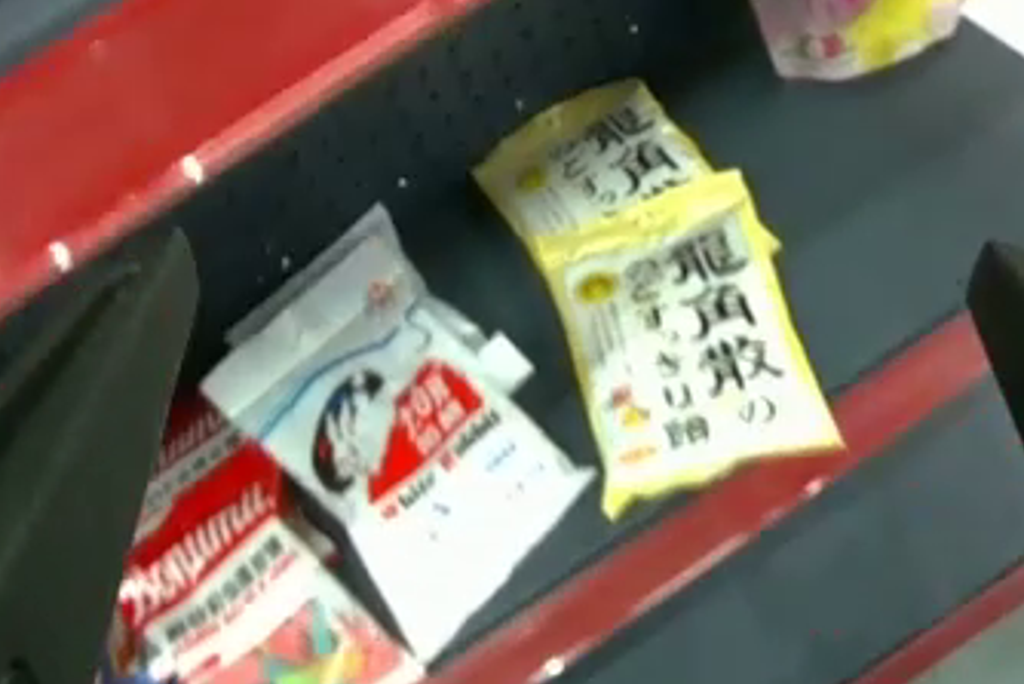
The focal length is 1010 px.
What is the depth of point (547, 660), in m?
0.58
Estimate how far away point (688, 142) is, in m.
0.66
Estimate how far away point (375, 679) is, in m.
0.55
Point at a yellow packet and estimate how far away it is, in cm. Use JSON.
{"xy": [703, 391], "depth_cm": 55.8}
